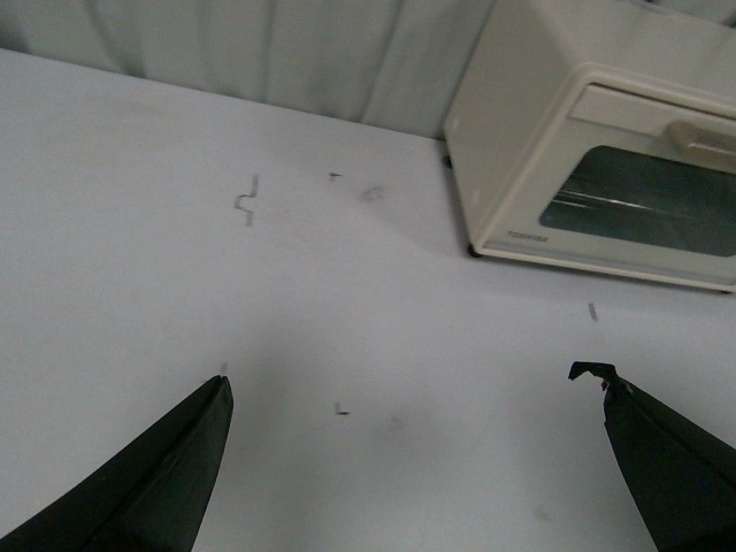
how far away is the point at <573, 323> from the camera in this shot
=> It's roughly 433 mm from the lens.
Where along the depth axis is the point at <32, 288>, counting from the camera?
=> That's 327 mm.
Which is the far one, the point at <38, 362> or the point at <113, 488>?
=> The farther one is the point at <38, 362>.
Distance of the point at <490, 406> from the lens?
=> Around 355 mm.
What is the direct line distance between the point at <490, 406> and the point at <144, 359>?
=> Somewhere around 255 mm.
